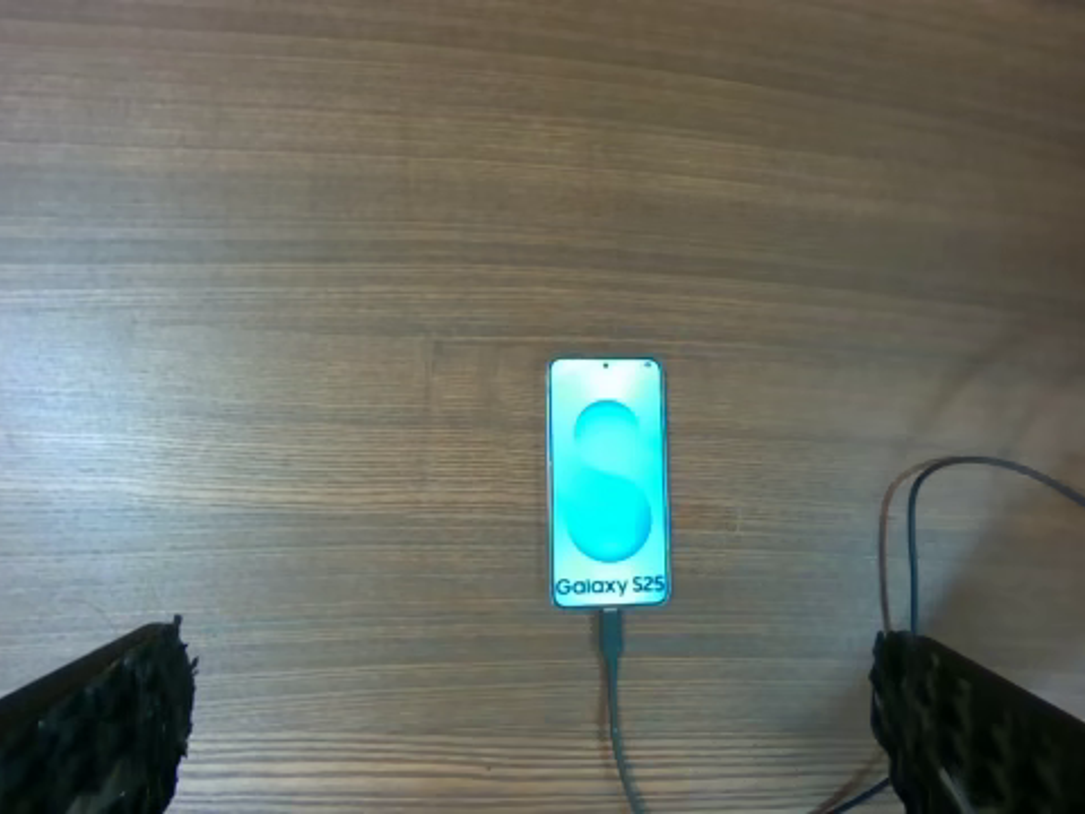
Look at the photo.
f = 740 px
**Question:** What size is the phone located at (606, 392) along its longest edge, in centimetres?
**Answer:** 14.3 centimetres

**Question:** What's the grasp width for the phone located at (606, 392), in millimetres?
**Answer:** 69 millimetres

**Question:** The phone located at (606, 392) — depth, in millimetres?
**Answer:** 437 millimetres

